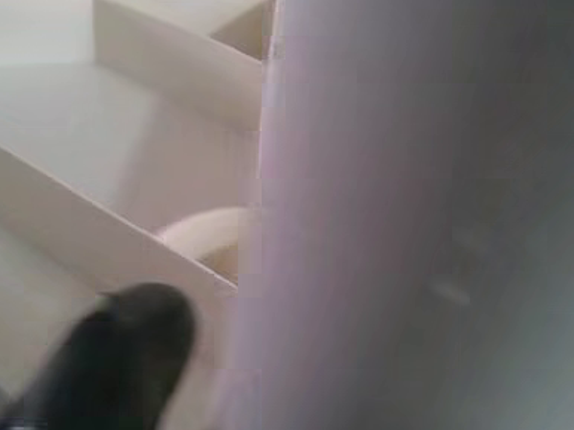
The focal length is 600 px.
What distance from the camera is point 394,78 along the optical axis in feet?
0.188

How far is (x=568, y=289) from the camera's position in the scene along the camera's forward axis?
6.1 cm

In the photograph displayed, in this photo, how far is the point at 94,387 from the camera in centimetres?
6.3

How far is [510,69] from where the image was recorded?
0.055m

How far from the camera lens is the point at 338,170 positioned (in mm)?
61

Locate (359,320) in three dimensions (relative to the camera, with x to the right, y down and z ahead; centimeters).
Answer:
(0.8, 1.2, 6.6)

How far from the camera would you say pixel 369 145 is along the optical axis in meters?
0.059

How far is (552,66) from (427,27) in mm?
11

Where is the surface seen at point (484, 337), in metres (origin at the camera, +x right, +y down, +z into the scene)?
(0.021, 0.013, 0.063)

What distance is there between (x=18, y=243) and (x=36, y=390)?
0.104 m

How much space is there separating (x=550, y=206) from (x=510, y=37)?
0.016 meters

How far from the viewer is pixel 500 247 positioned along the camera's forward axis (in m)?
0.061

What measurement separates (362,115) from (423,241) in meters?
0.014

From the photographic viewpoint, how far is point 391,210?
61mm

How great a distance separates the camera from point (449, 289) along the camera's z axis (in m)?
0.063

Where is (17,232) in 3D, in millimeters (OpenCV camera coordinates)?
(-74, 5, 161)
